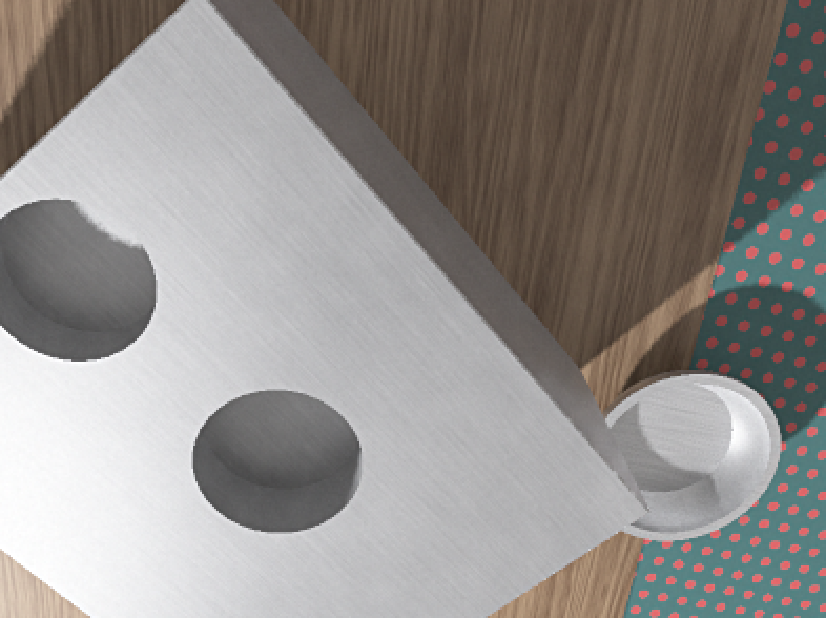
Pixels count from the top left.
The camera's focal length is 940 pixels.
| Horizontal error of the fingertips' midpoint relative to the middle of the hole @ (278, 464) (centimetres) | 1.8 |
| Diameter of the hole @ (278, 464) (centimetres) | 4.1 |
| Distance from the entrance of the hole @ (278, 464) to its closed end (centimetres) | 2.0 |
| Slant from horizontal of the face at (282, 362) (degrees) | 0 |
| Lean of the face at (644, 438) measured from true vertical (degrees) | 90 |
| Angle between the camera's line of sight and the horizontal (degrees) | 66 |
